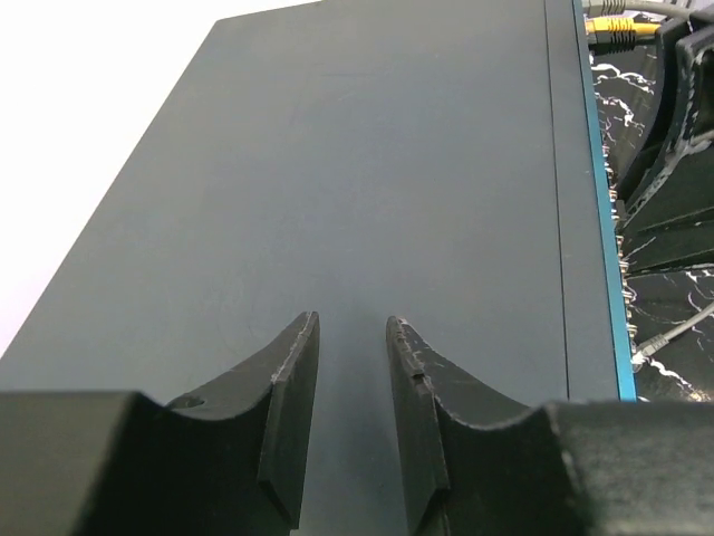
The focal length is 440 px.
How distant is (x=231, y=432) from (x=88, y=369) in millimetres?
182

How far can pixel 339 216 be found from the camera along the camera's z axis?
0.690 ft

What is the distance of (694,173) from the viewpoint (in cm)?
18.6

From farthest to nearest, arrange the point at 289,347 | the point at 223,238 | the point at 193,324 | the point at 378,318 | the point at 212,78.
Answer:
1. the point at 212,78
2. the point at 223,238
3. the point at 193,324
4. the point at 378,318
5. the point at 289,347

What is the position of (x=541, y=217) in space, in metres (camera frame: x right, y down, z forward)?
(0.079, -0.024, 0.187)

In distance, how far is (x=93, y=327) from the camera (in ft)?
0.714

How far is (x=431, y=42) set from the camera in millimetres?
273

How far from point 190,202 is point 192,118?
8.7cm

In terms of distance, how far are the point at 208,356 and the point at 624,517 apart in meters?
0.181

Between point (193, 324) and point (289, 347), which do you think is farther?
point (193, 324)

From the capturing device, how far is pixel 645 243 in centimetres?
21.6

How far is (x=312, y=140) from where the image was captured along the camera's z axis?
246mm

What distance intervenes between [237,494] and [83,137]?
1.446ft

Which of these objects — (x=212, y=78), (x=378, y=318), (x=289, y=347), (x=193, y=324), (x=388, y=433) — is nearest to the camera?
(x=289, y=347)

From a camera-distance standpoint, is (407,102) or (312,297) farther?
(407,102)

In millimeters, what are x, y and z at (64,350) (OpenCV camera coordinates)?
(-148, 39, 216)

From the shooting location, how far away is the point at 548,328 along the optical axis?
160 mm

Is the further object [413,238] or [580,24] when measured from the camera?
[580,24]

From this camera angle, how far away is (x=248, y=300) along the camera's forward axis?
0.197 m

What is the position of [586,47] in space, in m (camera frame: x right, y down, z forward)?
(0.125, -0.123, 0.236)

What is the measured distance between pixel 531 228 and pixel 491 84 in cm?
10.1

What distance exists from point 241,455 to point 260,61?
31.5cm

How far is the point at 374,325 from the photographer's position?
177 mm
